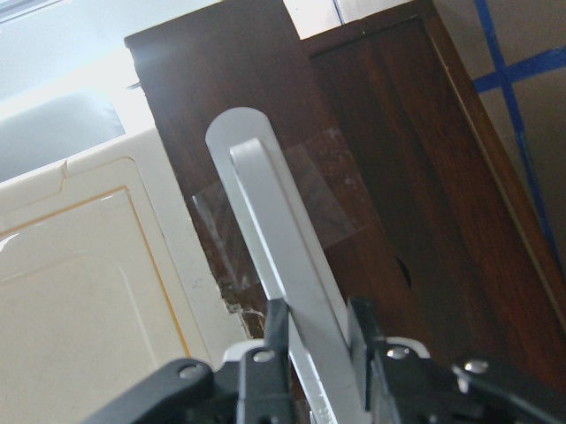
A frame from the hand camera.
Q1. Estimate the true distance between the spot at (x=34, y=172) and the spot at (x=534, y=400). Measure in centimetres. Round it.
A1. 31

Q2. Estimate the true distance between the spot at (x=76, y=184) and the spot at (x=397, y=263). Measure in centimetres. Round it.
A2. 22

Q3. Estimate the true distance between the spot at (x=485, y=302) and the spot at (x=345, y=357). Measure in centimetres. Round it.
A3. 16

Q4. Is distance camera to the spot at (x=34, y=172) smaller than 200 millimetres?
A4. nope

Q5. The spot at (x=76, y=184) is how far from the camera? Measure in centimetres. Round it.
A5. 28

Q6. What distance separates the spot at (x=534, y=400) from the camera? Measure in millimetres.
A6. 89

